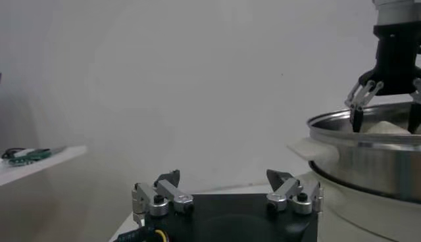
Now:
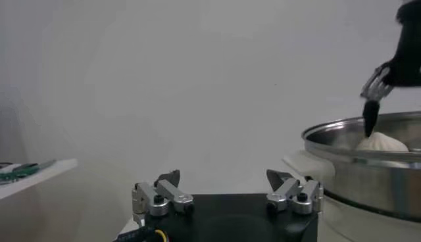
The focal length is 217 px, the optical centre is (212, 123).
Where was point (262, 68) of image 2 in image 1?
[269, 58]
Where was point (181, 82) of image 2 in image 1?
[187, 72]
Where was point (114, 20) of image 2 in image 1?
[121, 9]
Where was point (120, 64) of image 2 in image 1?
[127, 53]
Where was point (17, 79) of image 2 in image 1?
[28, 67]
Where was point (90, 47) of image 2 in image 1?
[98, 36]
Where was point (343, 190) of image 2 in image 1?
[347, 174]
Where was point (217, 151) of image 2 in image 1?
[222, 141]
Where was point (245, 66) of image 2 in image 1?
[252, 56]
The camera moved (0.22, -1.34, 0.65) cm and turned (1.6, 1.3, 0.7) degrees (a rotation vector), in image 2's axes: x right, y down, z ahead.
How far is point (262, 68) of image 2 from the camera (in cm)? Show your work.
Same point in image 1: (269, 58)
Lens distortion: small
Corrected for the turn = (269, 58) rotated by (-1.6, -1.3, -0.7) degrees = (263, 64)
Disparity in y = 64 - 68 = -4 px, too small to triangulate
Depth: about 62.1 cm
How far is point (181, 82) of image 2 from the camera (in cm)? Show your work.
Same point in image 1: (187, 72)
Lens distortion: small
Corrected for the turn = (187, 72) rotated by (-1.6, -1.3, -0.7) degrees = (182, 79)
Disparity in y = 79 - 82 = -3 px, too small to triangulate
Depth: about 62.9 cm
